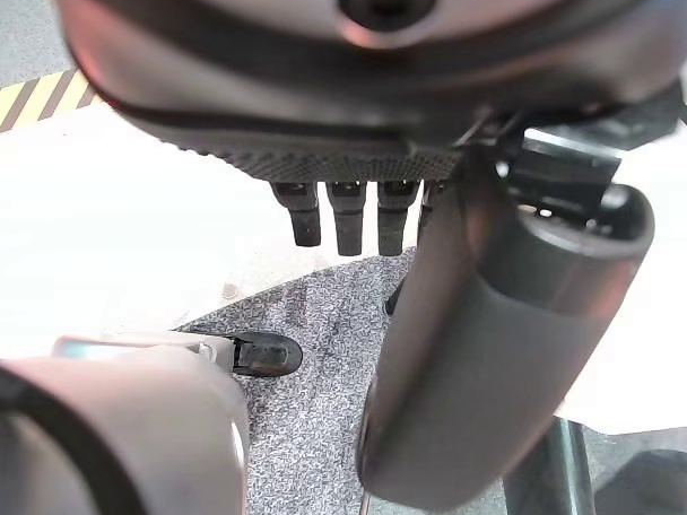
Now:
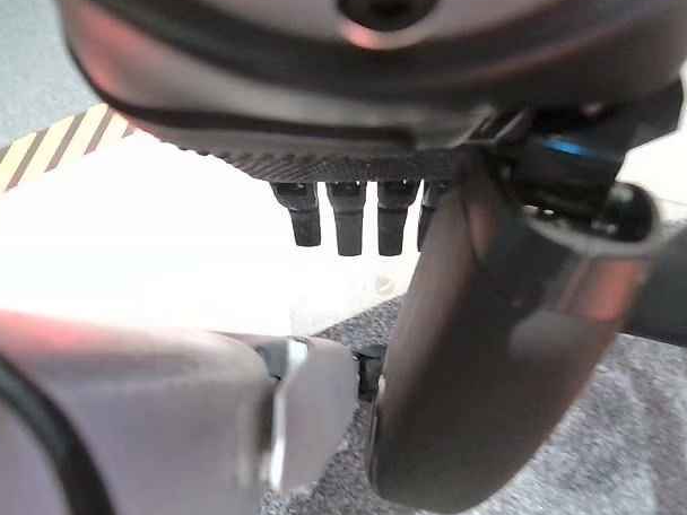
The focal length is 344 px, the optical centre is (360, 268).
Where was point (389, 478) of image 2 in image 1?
on the gripper
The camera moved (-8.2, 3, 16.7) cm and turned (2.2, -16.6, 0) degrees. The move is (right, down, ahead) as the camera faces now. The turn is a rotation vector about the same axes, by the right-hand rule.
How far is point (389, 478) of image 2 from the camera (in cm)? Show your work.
In image 1: it moves with the camera, so can't triangulate
Depth by eye ≈ 7.5 cm
